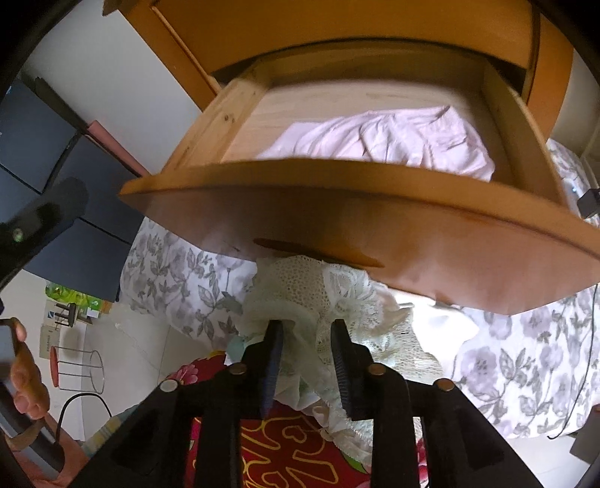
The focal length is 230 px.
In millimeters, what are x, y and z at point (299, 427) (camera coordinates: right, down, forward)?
(-3, 135, 156)

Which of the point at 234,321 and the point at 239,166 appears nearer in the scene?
the point at 239,166

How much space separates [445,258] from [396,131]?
4.63 inches

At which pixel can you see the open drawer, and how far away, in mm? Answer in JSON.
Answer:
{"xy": [375, 210], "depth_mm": 89}

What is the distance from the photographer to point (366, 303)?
0.158 metres

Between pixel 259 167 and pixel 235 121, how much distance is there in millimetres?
242

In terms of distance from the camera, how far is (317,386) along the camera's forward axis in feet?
0.397

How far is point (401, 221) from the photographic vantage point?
8.9 cm

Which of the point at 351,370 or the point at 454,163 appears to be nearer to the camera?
the point at 351,370

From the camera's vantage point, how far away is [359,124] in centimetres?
18.4

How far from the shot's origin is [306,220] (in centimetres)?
11.7

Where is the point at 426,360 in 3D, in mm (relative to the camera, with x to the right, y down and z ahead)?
(85, 67, 133)

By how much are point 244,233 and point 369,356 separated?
0.124 meters

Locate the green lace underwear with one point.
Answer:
[315, 289]

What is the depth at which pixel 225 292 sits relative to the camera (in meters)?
0.406

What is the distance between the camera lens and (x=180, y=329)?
1.361 ft

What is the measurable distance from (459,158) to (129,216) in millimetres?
1678

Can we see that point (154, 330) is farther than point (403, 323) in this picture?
Yes

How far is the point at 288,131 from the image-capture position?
8.99 inches
